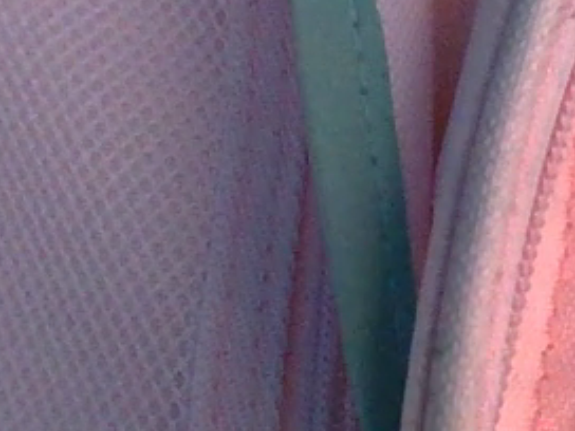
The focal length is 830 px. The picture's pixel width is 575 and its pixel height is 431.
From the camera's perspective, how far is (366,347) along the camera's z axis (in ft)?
0.28

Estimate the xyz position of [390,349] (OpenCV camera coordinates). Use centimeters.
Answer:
(1.1, 1.4, 8.4)

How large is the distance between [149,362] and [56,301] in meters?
0.01

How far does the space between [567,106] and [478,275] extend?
0.02m

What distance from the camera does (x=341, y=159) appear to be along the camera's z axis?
0.09 m

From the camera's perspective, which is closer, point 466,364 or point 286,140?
point 466,364

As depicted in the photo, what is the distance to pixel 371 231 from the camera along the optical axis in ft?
0.28

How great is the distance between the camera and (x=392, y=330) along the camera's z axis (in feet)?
0.28

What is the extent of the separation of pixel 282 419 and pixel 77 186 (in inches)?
1.59

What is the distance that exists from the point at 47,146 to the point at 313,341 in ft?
0.14

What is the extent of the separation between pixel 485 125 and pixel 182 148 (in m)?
0.05

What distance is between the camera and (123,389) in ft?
0.36

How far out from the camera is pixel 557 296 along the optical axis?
0.09 meters

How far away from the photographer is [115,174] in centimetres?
11.2

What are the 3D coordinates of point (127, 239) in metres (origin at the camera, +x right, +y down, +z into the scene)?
(-0.020, 0.003, 0.111)

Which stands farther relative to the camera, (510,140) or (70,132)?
(70,132)

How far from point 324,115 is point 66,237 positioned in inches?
1.66

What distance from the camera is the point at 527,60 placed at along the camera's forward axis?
0.08m

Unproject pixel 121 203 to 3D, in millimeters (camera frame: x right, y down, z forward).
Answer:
(-21, -1, 112)

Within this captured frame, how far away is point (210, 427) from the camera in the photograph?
105 millimetres

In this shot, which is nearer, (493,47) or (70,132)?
(493,47)
